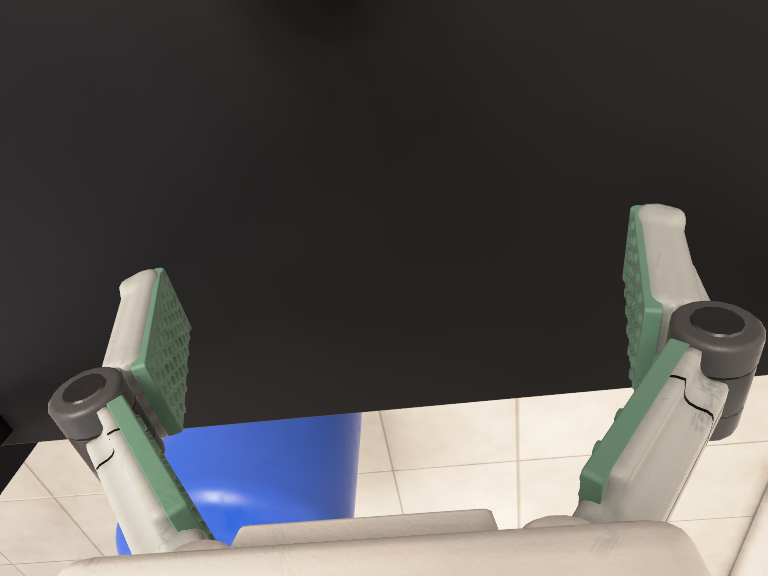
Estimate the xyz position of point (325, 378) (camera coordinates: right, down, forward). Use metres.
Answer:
(-0.033, 0.052, 0.291)

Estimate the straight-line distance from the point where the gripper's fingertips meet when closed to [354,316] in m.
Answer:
0.111

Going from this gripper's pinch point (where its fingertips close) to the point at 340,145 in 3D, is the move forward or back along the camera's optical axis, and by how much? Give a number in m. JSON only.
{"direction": "forward", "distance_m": 0.058}

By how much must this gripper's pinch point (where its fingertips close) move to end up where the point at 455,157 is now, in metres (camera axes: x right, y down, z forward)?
(0.028, -0.050, 0.059)

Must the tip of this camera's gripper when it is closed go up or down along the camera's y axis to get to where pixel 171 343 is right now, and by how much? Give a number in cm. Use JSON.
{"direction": "down", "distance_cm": 2.1}

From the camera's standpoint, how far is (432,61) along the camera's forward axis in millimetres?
197

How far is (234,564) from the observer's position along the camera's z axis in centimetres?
5.9

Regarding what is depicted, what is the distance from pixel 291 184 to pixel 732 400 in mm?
180

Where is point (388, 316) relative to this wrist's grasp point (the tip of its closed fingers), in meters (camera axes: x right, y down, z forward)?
(0.000, 0.020, 0.107)

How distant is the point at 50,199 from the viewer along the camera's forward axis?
233mm

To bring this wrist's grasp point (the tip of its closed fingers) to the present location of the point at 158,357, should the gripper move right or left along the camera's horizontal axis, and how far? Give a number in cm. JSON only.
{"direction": "left", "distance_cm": 5.9}

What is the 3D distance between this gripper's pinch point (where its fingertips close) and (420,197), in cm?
7.9

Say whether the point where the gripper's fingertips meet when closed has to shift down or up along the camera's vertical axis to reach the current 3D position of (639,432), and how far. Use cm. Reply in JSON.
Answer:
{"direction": "down", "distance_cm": 2.8}

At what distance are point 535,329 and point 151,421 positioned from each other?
0.197m

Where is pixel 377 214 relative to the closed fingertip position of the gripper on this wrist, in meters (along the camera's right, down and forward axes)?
(-0.005, -0.028, 0.075)

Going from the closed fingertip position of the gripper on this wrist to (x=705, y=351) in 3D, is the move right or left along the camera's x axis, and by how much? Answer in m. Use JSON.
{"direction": "right", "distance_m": 0.057}

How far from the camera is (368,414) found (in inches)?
44.79

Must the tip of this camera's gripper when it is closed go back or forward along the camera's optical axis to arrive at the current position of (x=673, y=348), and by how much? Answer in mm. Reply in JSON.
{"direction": "back", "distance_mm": 62}

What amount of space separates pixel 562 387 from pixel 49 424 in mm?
313

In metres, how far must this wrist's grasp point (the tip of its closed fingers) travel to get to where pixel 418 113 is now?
0.083
